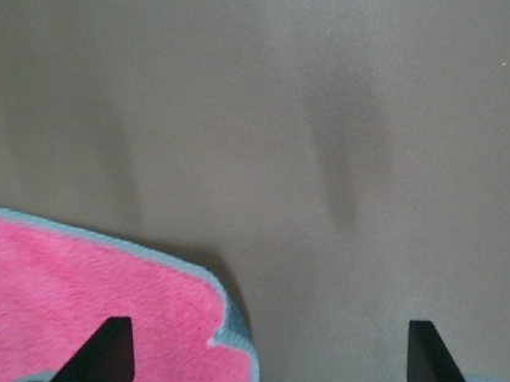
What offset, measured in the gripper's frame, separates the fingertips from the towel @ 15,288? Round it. Left 12 cm, up 0 cm and forward 4 cm
